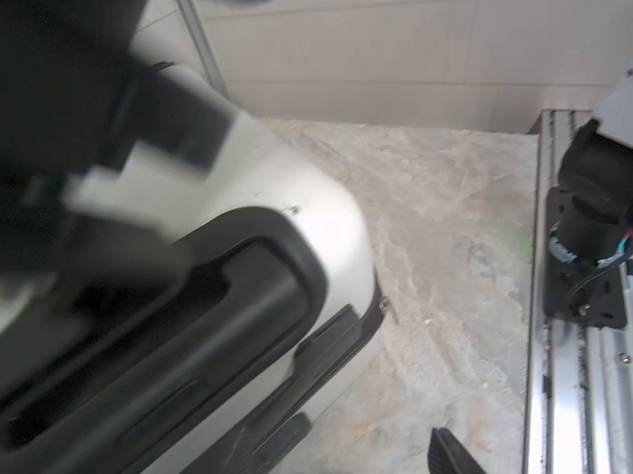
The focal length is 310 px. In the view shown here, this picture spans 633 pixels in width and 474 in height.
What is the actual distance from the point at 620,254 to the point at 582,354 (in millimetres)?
110

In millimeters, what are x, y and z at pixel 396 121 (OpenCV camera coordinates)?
(173, -231, 669)

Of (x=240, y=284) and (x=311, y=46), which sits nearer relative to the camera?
(x=240, y=284)

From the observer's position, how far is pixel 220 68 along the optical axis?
81.0 centimetres

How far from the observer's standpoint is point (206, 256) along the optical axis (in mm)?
184

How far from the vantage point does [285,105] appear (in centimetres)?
77.0

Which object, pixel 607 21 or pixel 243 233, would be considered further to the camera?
pixel 607 21

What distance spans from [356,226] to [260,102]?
2.275ft

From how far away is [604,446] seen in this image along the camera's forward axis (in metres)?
0.23

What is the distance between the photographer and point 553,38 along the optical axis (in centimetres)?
46.7

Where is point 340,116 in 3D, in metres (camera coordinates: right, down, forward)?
(0.056, -0.253, 0.716)

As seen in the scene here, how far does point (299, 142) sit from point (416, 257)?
345 mm

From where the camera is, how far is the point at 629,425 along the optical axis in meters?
0.24

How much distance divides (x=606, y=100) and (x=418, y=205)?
235 mm

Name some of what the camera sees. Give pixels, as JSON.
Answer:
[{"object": "zipper band", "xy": [359, 325]}]

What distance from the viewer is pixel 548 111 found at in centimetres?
52.5

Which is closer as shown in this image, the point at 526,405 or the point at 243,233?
the point at 243,233

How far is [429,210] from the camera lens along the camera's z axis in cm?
44.5
